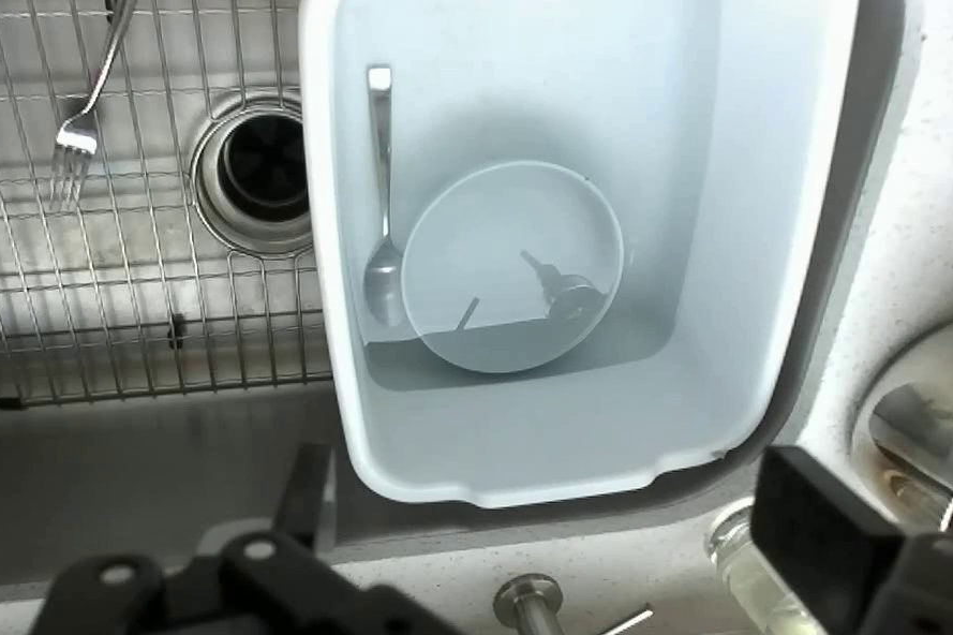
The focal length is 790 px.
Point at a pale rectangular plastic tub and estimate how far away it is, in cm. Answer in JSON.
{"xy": [539, 429], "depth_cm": 55.1}
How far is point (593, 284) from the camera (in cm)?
60.4
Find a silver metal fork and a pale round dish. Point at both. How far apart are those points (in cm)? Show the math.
Silver metal fork: at (80, 132), depth ~ 57.7 cm
Pale round dish: at (512, 269), depth ~ 59.2 cm
Gap in the image plane ~ 33.4 cm
Depth gap = 59.2 - 57.7 = 1.5 cm
Distance = sqrt(gap in the image plane**2 + depth gap**2) = sqrt(33.4**2 + 1.5**2) = 33.4 cm
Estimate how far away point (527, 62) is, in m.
0.51
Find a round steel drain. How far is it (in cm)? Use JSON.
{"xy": [263, 165], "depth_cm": 63.1}
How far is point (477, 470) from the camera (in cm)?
52.3
